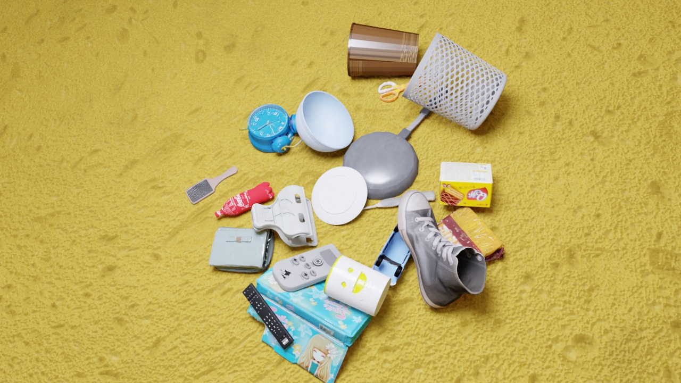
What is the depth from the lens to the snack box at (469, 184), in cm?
102.9
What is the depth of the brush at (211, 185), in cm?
117.8
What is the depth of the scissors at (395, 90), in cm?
123.7
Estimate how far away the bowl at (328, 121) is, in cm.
115.4
